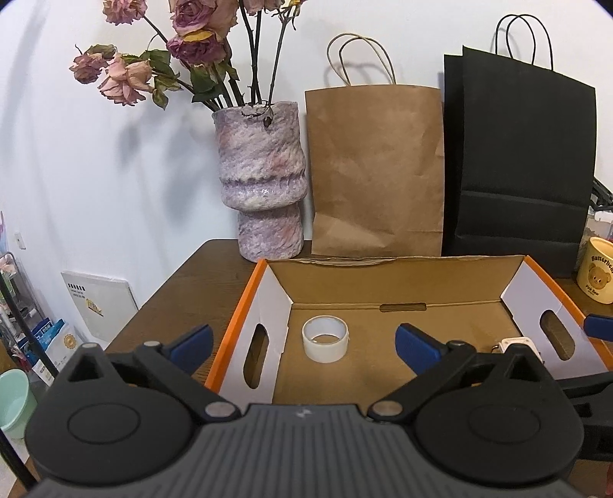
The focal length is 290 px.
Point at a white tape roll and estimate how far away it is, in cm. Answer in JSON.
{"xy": [325, 344], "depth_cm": 25.2}
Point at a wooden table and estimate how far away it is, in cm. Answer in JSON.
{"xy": [184, 299], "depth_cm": 36.8}
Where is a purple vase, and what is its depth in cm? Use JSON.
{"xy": [262, 188], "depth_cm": 37.0}
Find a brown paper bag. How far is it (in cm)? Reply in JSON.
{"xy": [375, 169], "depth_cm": 38.2}
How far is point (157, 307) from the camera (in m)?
0.352
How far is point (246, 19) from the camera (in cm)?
23.1
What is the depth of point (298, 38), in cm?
36.0
